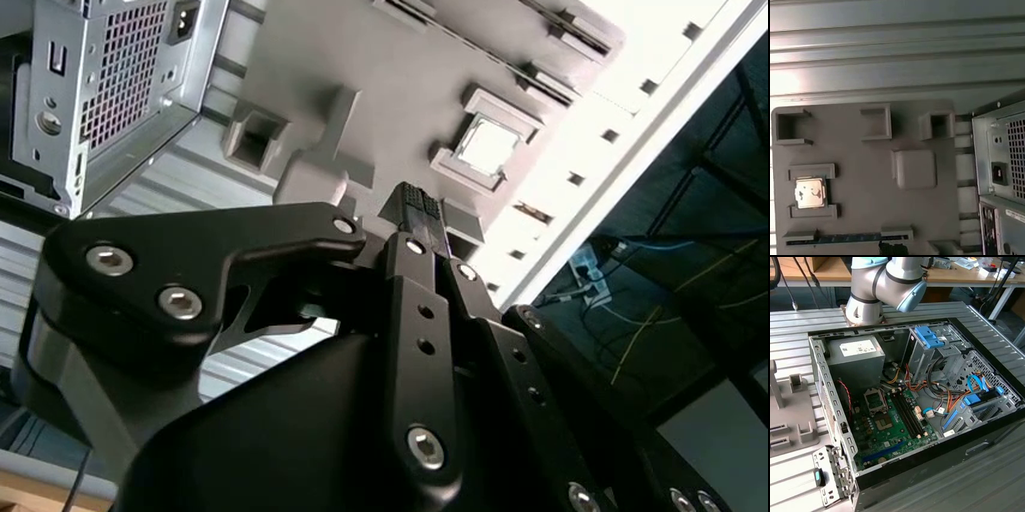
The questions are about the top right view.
Find the distance between the surface at (921, 69) and the camera. Answer in centimetres. Round it. Just the number. Answer: 38
Depth estimate for the cpu at (811, 193), please. Answer in centimetres. Round it. Just the number. Answer: 34
How far off is the grey tray at (857, 154) from the surface at (944, 144)? Answer in centimetres. Round it. Just the number. Answer: 11
Give me the difference in range between the grey tray at (857, 154) and the surface at (909, 180), the first being farther. Answer in centimetres. Round it. Just the number. Answer: 14
Where along the depth axis is the surface at (832, 165), counting from the camera? Answer in centimetres. Round it. Just the number. Answer: 34
If I'm looking through this camera, how far away is the surface at (848, 88)? Answer in centimetres. Round it. Just the number. Answer: 37
